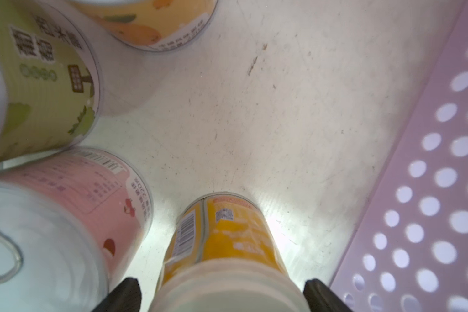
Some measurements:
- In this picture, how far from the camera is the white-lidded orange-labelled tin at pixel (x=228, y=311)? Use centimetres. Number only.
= 6.9
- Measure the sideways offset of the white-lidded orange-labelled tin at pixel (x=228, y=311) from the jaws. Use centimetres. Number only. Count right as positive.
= 0.3
